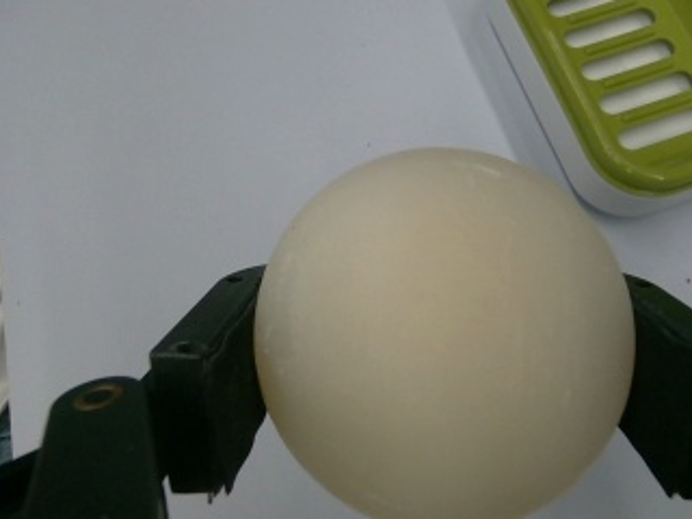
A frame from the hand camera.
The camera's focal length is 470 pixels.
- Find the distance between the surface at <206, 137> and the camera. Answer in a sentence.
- Looking through the camera, the surface at <206, 137> is about 215 mm away.
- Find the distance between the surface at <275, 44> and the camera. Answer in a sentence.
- Looking through the camera, the surface at <275, 44> is about 225 mm away.
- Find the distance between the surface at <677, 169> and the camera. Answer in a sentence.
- Looking through the camera, the surface at <677, 169> is about 148 mm away.
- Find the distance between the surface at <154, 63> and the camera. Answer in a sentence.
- Looking through the camera, the surface at <154, 63> is about 229 mm away.
